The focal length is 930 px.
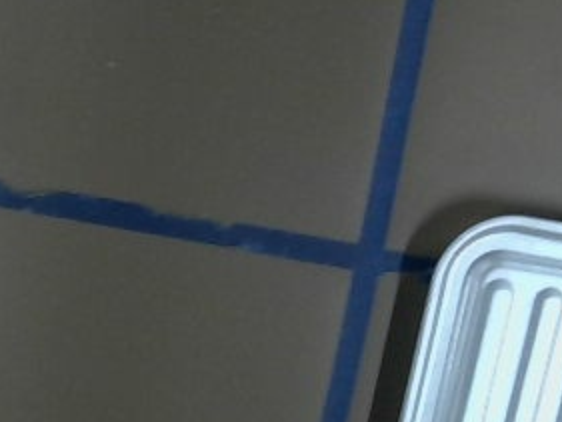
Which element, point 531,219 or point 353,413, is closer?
point 531,219

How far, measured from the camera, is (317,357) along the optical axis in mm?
348

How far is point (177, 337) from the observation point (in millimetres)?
345

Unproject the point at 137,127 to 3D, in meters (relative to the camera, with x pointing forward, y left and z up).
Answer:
(0.332, 0.050, 0.029)

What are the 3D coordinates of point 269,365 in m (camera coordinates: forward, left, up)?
(0.348, 0.004, -0.058)

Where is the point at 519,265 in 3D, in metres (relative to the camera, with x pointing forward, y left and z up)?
(0.342, -0.089, -0.020)

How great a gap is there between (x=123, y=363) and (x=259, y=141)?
0.096 meters

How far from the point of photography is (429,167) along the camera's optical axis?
0.337m

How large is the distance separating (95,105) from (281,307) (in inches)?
3.86

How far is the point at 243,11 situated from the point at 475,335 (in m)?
0.146

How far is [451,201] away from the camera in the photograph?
1.113ft

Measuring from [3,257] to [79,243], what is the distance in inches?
1.07

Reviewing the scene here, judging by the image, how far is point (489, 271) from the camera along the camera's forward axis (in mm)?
342

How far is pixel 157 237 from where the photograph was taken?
0.338 m

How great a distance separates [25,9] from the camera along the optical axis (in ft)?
1.063

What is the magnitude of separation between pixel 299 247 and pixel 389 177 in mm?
42

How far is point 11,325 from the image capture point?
34.2 centimetres

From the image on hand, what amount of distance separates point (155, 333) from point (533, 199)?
0.148 metres

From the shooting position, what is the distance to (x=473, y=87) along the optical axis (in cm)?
33.3
